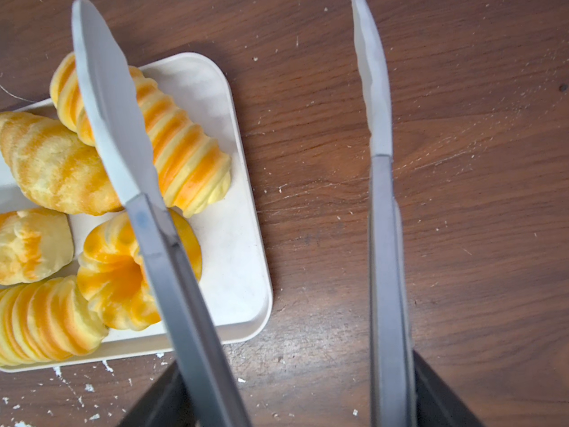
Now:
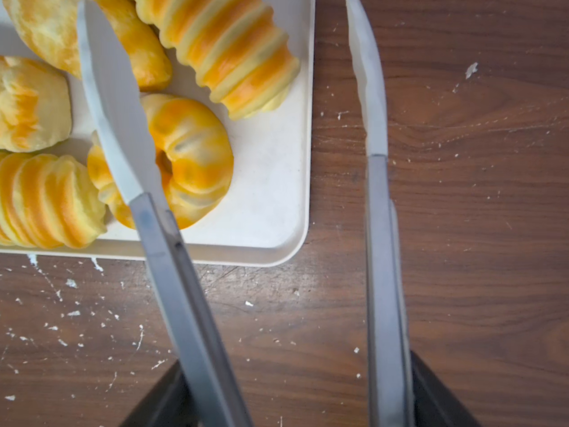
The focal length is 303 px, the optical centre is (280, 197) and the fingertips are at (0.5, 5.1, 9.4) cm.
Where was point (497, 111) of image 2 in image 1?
[418, 150]
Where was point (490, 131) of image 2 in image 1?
[417, 169]
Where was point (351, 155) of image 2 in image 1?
[299, 220]
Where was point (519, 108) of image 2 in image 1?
[437, 143]
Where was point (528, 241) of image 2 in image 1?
[494, 263]
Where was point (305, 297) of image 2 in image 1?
[291, 364]
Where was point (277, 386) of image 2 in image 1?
out of view
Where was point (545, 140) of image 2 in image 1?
[473, 164]
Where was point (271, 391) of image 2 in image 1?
out of view
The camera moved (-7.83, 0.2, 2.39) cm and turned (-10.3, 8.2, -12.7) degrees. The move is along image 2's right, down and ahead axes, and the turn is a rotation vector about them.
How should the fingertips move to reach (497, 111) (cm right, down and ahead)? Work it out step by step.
Match in image 1: (418, 150)
Lens distortion: small
Corrected for the turn = (418, 150) rotated by (10.3, -8.2, 12.7) degrees = (385, 124)
Shift in x = 385 - 497 = -112 px
Pixels from centre = 385 - 280 = 105 px
Depth = (focal length * move right - pixels from centre * move ahead) / shift = (303 * (-7.83) - 105 * 2.39) / (-112) = (-2372.49 - 250.95) / (-112) = -2623.44 / (-112) = 23.4 cm
Right of the camera ~ 16.7 cm
Down from the camera ~ -6.2 cm
Offset = (right, down, depth) - fingertips = (16.7, -6.2, 23.4) - (0.5, 5.1, 9.4) = (16.2, -11.3, 14.0) cm
Would closing now pinch that exact spot? no
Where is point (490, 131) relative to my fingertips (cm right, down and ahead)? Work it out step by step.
Match in image 1: (417, 169)
Lens distortion: small
Corrected for the turn = (417, 169) rotated by (10.3, -8.2, 12.7) degrees = (379, 142)
Shift in x = 379 - 490 = -111 px
Pixels from centre = 379 - 280 = 99 px
Depth = (focal length * move right - pixels from centre * move ahead) / shift = (303 * (-7.83) - 99 * 2.39) / (-111) = (-2372.49 - 236.61) / (-111) = -2609.1 / (-111) = 23.5 cm
Right of the camera ~ 16.2 cm
Down from the camera ~ -4.8 cm
Offset = (right, down, depth) - fingertips = (16.2, -4.8, 23.5) - (0.5, 5.1, 9.4) = (15.7, -9.9, 14.1) cm
Would closing now pinch that exact spot? no
